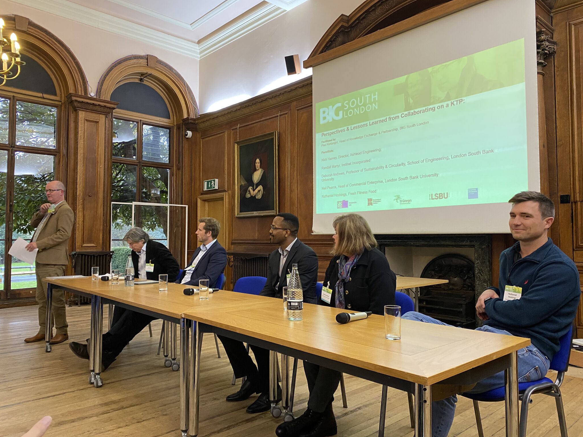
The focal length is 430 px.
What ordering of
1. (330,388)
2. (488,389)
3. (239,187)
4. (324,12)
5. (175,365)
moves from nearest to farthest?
(488,389), (330,388), (175,365), (324,12), (239,187)

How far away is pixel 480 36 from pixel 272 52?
13.3 feet

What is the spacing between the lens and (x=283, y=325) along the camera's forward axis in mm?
1951

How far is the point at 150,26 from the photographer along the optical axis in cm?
842

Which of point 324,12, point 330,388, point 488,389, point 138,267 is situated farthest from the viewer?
point 324,12

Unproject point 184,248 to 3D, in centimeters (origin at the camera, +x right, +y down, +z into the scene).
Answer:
(-224, 64, 906)

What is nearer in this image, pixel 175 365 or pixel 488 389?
pixel 488 389

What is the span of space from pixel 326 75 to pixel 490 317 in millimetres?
4665

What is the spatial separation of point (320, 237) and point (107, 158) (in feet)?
14.1

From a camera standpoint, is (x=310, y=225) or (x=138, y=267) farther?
(x=310, y=225)

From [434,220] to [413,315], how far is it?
105 inches

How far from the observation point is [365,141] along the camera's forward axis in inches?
211

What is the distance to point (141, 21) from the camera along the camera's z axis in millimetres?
8229

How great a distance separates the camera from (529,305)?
1.89m

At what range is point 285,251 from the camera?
10.5 ft

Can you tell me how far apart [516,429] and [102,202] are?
7.58 meters

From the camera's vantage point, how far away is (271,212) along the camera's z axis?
727 cm

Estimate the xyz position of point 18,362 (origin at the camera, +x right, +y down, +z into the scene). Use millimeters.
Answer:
(-2415, 1274, 3836)

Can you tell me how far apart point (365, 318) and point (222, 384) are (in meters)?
1.65

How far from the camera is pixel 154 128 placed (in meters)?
9.00

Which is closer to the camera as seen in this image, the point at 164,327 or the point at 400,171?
the point at 164,327

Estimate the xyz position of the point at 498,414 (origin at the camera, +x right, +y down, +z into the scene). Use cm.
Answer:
(128, 122, 268)

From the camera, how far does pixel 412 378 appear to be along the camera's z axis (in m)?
1.24
